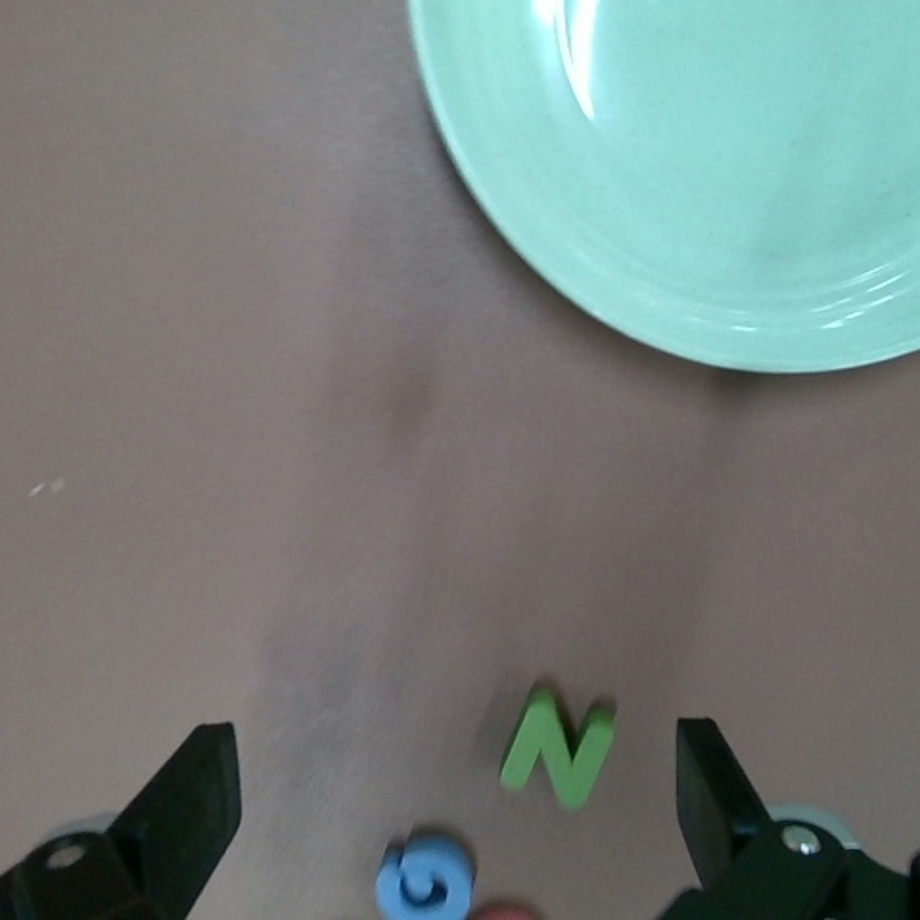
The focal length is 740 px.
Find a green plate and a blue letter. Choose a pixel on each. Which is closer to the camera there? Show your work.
Green plate: at (752, 173), depth ≈ 20.9 cm
Blue letter: at (428, 874), depth ≈ 24.8 cm
Comparison: 20.9 < 24.8
Answer: green plate
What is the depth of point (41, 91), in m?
0.208
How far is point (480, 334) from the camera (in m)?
0.221
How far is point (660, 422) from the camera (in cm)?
22.6
